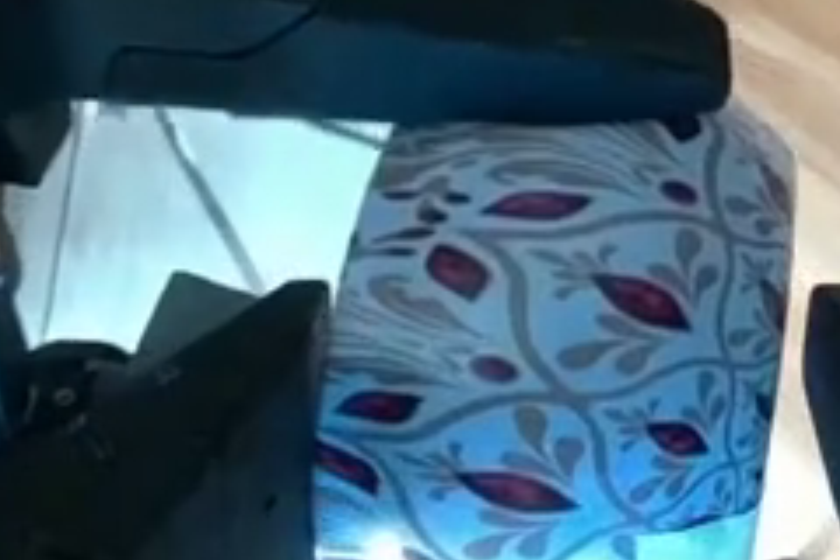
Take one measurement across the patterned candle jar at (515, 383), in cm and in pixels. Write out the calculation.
Real size: about 3.7 cm
Endpoints: (331, 358), (771, 418)
Size in the image = sqrt((771 - 331)^2 + (418 - 358)^2) = 444 px
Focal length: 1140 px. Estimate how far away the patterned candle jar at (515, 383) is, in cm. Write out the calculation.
Depth = focal length * real size / size in the image = 1140 * 3.7 / 444 = 9.5 cm
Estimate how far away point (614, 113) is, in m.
0.10
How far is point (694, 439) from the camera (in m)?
0.09
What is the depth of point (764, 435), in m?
0.10
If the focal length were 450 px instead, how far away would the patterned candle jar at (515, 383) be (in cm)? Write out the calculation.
Depth = focal length * real size / size in the image = 450 * 3.7 / 444 = 3.8 cm
